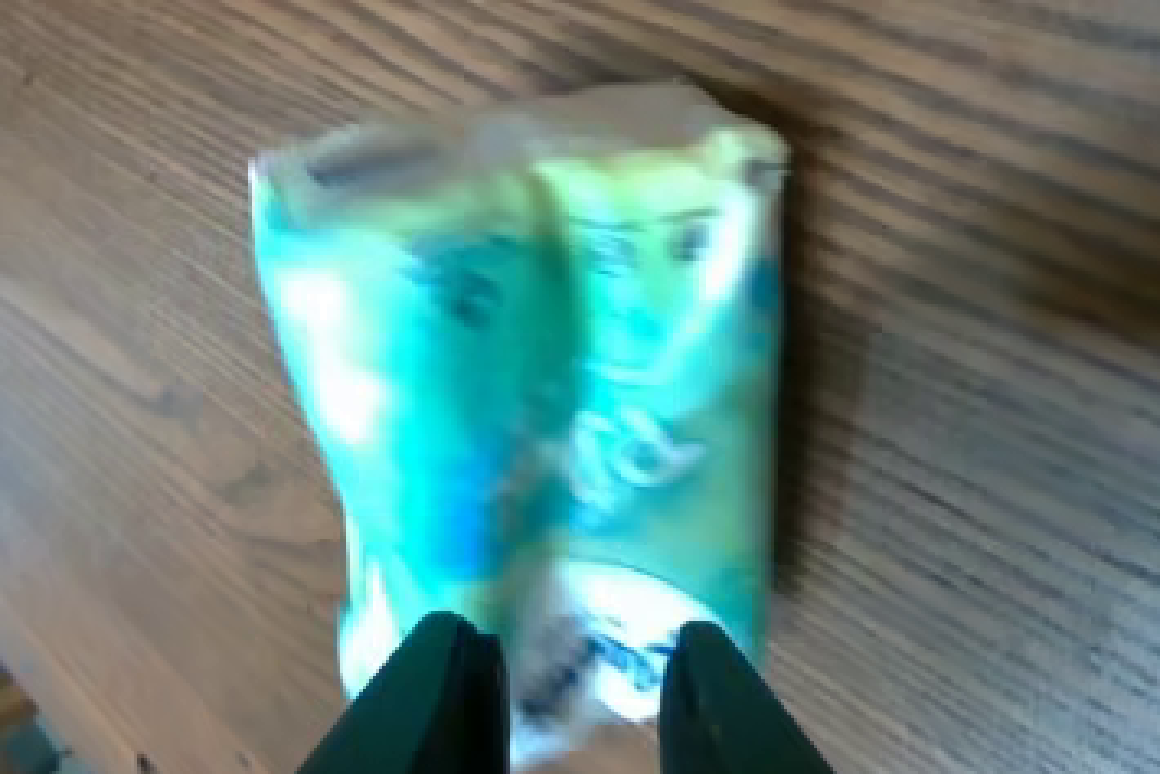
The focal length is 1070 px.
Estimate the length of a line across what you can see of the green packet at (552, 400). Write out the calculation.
Actual size ~ 7.9 cm
Edges: (505, 106), (603, 719)
Size in pixels = sqrt((603 - 505)**2 + (719 - 106)**2) = 621 px
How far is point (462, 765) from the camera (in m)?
0.082
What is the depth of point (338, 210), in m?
0.105
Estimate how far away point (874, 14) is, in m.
0.106
